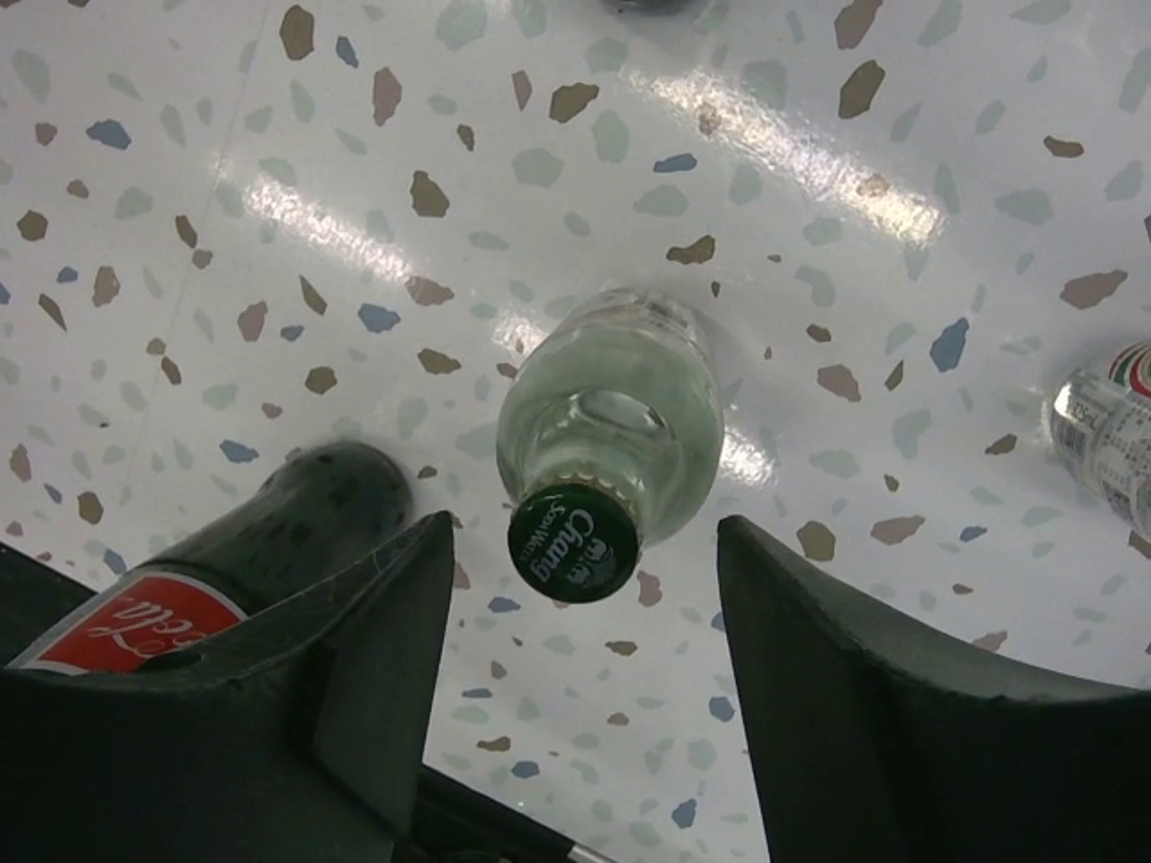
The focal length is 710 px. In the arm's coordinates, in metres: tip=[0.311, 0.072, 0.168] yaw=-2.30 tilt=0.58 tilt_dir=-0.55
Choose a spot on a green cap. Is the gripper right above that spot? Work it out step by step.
Green cap: pixel (572, 540)
Going straight down, the gripper lands at: (582, 527)
Gap right in the image ≈ -0.001 m
Gap up in the image ≈ 0.001 m
Image right, in the arm's axes = (cos(yaw), sin(yaw)) = (cos(-2.30), sin(-2.30)) = (-0.666, -0.746)
Image up, in the arm's axes = (-sin(yaw), cos(yaw)) = (0.746, -0.666)
Move = gap right × image right + gap up × image up = -0.001 × (-0.666, -0.746) + 0.001 × (0.746, -0.666) = (0.001, 0.000) m
Target = tip + move = (0.311, 0.072) + (0.001, 0.000) = (0.312, 0.072) m
Distance to move = √(0.001² + 0.000²) = 0.001 m
Lined up (within 0.02 m)? 0.001 < 0.02, so yes
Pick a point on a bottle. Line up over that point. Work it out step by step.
Bottle: pixel (608, 439)
Going straight down, the gripper lands at: (582, 527)
Gap right in the image ≈ 0.004 m
Gap up in the image ≈ 0.015 m
Image right, in the arm's axes = (cos(yaw), sin(yaw)) = (cos(-2.30), sin(-2.30)) = (-0.666, -0.746)
Image up, in the arm's axes = (-sin(yaw), cos(yaw)) = (0.746, -0.666)
Move = gap right × image right + gap up × image up = 0.004 × (-0.666, -0.746) + 0.015 × (0.746, -0.666) = (0.009, -0.013) m
Target = tip + move = (0.311, 0.072) + (0.009, -0.013) = (0.320, 0.059) m
Distance to move = √(0.009² + (-0.013)²) = 0.016 m
Already lined up (within 0.02 m)? 0.016 < 0.02, so yes
